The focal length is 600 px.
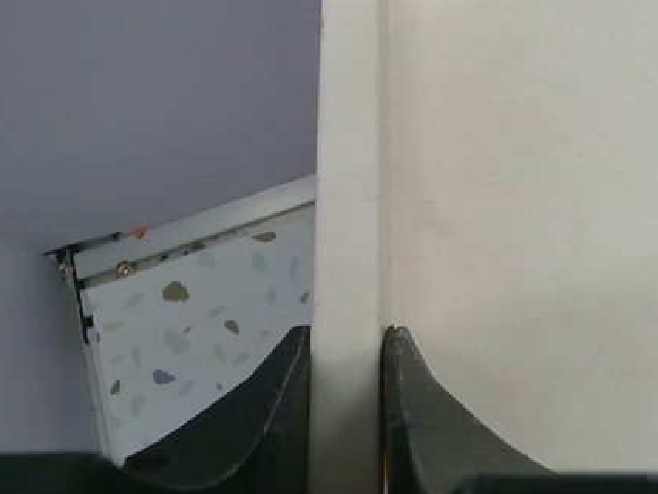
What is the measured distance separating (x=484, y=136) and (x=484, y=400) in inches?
2.89

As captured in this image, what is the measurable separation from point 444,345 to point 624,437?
0.165 feet

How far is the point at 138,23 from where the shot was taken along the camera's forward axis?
0.923 ft

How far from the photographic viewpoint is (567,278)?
156mm

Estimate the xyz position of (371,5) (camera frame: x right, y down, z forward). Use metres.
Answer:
(0.011, -0.060, 0.148)

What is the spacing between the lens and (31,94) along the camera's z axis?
1.006 ft

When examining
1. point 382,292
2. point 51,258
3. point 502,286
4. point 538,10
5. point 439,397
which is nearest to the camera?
point 439,397

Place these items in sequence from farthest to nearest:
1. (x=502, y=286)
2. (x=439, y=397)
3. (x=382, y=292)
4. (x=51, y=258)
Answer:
(x=51, y=258) → (x=502, y=286) → (x=382, y=292) → (x=439, y=397)

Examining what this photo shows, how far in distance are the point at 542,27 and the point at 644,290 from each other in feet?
0.277

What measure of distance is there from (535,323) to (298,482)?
86 millimetres

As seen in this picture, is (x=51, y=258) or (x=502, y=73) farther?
(x=51, y=258)

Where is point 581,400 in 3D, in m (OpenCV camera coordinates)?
(0.064, 0.039, 0.148)

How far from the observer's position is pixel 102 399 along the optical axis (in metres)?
0.422

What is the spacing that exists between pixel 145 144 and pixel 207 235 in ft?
0.309

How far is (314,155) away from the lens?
0.435m

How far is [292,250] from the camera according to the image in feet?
1.403

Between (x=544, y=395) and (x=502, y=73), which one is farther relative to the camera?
(x=502, y=73)

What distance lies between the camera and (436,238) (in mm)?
163

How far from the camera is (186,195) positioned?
0.440 metres

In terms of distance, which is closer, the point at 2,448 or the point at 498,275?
the point at 498,275

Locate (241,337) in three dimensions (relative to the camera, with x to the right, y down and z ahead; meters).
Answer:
(-0.058, 0.061, 0.416)

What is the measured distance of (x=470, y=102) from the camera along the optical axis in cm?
17.2
